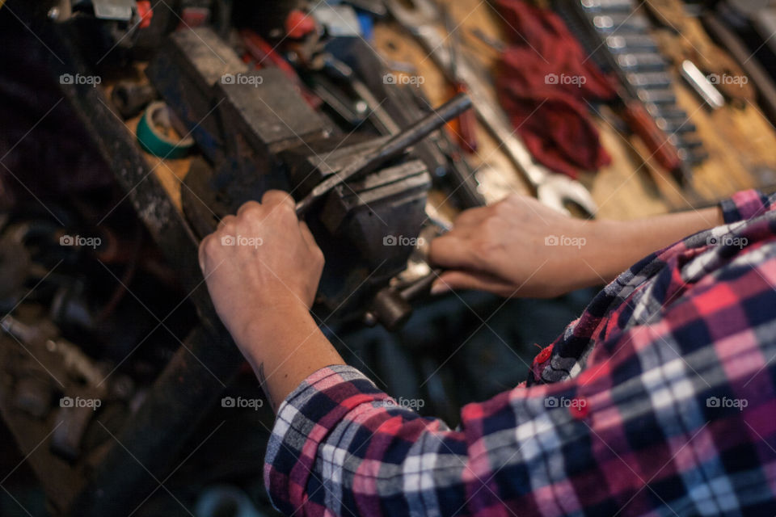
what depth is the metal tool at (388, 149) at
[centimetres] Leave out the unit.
60.7
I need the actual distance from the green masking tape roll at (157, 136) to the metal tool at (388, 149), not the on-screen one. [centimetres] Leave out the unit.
22.6
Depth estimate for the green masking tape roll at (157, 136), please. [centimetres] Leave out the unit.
67.5
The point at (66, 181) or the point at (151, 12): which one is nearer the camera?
point at (151, 12)
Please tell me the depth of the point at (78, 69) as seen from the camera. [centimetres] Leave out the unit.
71.0
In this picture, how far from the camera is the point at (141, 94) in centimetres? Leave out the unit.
70.4
